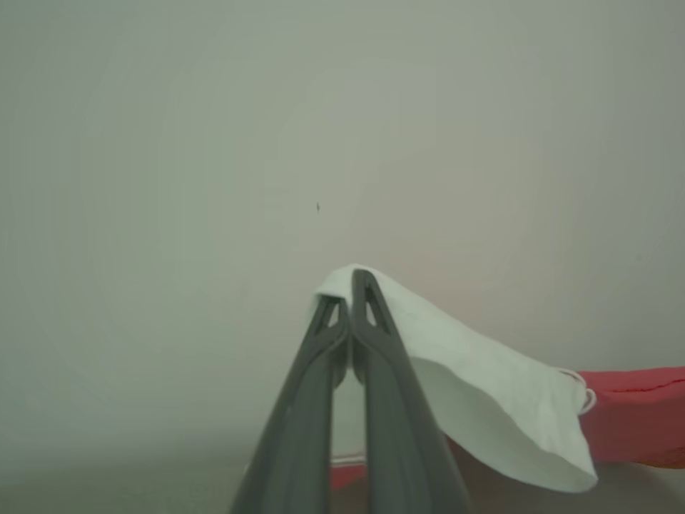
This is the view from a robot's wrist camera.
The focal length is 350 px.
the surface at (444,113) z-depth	44.3 cm
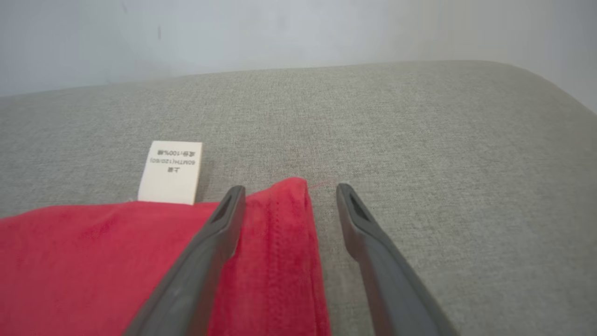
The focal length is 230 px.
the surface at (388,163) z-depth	13.8 cm
